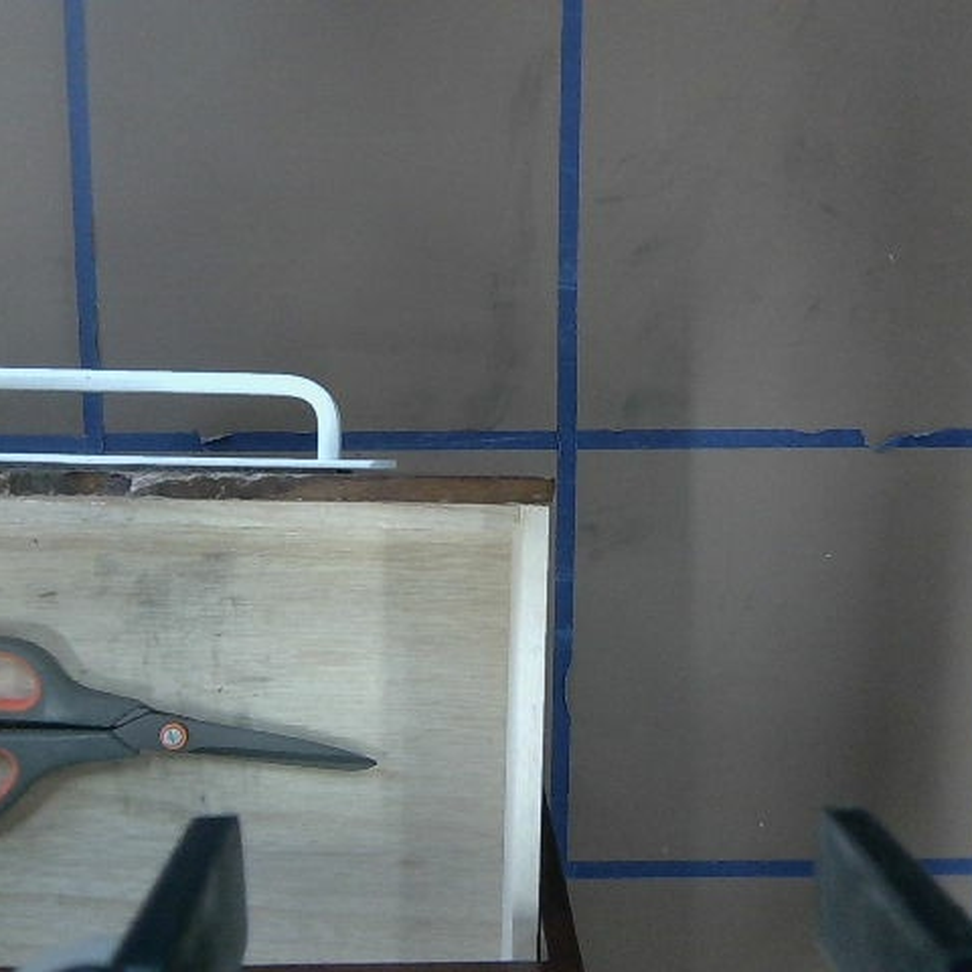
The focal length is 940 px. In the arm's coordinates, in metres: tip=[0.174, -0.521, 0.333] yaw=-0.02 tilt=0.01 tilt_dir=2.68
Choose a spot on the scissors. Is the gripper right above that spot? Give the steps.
Scissors: pixel (17, 719)
Where the gripper would land: (490, 584)
Error right in the image: about -0.187 m
Error up in the image: about -0.049 m
Image right, in the arm's axes = (cos(yaw), sin(yaw)) = (cos(-0.02), sin(-0.02)) = (1.000, -0.020)
Image up, in the arm's axes = (-sin(yaw), cos(yaw)) = (0.020, 1.000)
Move = error right * image right + error up * image up = -0.187 * (1.000, -0.020) + (-0.049) * (0.020, 1.000) = (-0.188, -0.045) m
Goal = tip + move = (0.174, -0.521) + (-0.188, -0.045) = (-0.014, -0.566) m
Length of the move = sqrt((-0.188)^2 + (-0.045)^2) = 0.193 m
Lined up (within 0.02 m)? 0.193 >= 0.02, so no
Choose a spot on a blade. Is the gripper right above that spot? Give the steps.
Blade: pixel (160, 730)
Where the gripper would land: (490, 584)
Error right in the image: about -0.131 m
Error up in the image: about -0.054 m
Image right, in the arm's axes = (cos(yaw), sin(yaw)) = (cos(-0.02), sin(-0.02)) = (1.000, -0.020)
Image up, in the arm's axes = (-sin(yaw), cos(yaw)) = (0.020, 1.000)
Move = error right * image right + error up * image up = -0.131 * (1.000, -0.020) + (-0.054) * (0.020, 1.000) = (-0.132, -0.051) m
Goal = tip + move = (0.174, -0.521) + (-0.132, -0.051) = (0.042, -0.572) m
Length of the move = sqrt((-0.132)^2 + (-0.051)^2) = 0.142 m
Lined up (within 0.02 m)? 0.142 >= 0.02, so no
